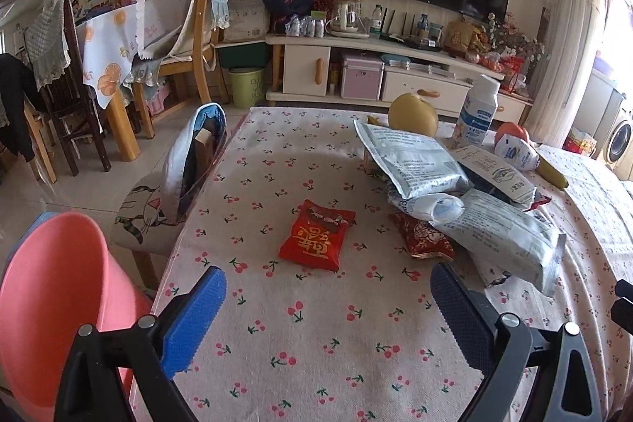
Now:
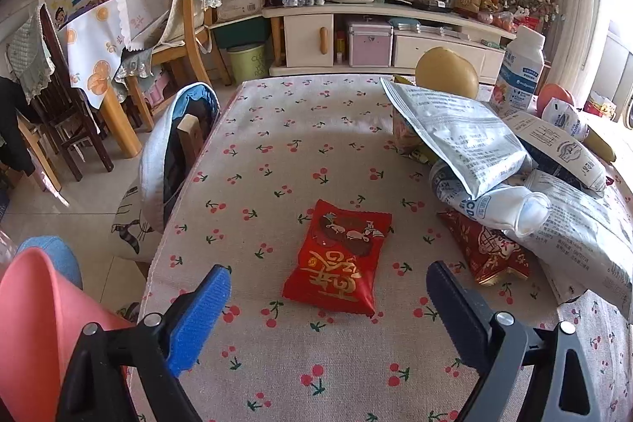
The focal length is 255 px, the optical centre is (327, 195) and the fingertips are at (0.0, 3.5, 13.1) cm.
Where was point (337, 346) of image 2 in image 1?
[313, 290]
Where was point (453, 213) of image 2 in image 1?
[399, 214]
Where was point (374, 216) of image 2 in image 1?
[344, 212]
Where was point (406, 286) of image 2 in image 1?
[362, 257]
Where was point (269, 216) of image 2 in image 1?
[270, 208]
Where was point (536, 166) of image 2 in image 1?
[473, 186]
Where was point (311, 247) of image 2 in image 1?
[300, 224]
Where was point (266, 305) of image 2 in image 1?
[266, 263]
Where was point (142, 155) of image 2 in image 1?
[162, 157]
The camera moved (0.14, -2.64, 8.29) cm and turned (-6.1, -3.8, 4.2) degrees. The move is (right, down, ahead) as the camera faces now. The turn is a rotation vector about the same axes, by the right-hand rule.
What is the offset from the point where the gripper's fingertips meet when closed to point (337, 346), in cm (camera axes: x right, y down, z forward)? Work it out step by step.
In image 1: (313, 290)
Lens distortion: too large to triangulate
Depth ~ 12.2 cm
Right of the camera ~ 0.6 cm
Down from the camera ~ 8.3 cm
Offset = (right, down, depth) - fingertips = (0.6, 8.3, 12.2) - (0.0, 3.5, 13.1) = (0.6, 4.8, -0.9) cm
If I closed now, would that point be between the fingertips? no
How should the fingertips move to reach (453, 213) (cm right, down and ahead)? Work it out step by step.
In image 1: (399, 214)
Lens distortion: too large to triangulate
Depth ~ 16.5 cm
Right of the camera ~ 8.9 cm
Down from the camera ~ 1.3 cm
Offset = (right, down, depth) - fingertips = (8.9, 1.3, 16.5) - (0.0, 3.5, 13.1) = (8.9, -2.2, 3.4) cm
If I closed now, would that point be between the fingertips? no
